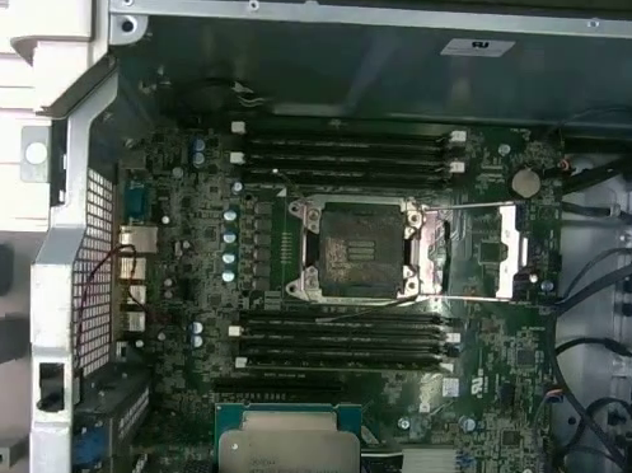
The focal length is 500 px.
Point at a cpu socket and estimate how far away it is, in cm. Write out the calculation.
Position in the image: (365, 249)
Opposite edges: (301, 249), (429, 251)
Size in the image = √((429 − 301)² + (251 − 249)²) = 128 px
Physical size ≈ 8.9 cm
Distance = focal length × physical size / size in the image = 500 × 8.9 / 128 = 34.8 cm
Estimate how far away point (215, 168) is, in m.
0.351
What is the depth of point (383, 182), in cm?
35.1
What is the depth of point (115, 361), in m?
0.322
